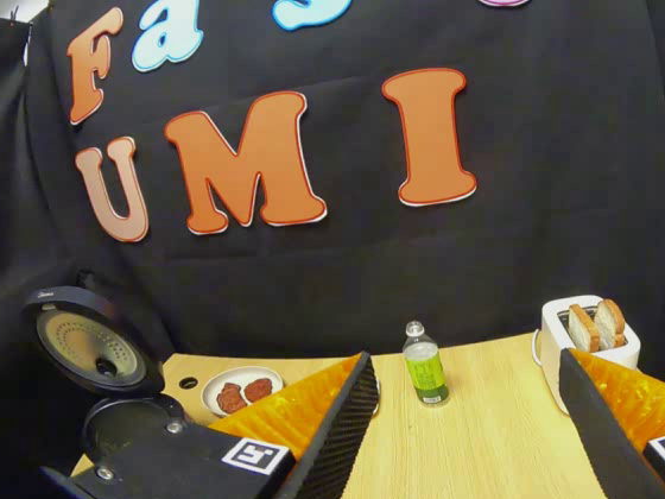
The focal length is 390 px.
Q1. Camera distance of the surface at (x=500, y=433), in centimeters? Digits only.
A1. 51.6

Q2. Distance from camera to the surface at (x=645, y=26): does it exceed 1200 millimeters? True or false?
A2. False.

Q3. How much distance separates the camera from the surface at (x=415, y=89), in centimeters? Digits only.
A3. 66.3

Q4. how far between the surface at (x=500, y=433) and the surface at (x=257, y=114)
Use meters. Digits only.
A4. 0.823

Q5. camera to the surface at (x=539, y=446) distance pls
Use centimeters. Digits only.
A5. 45.2

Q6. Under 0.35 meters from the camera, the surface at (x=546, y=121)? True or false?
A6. False.

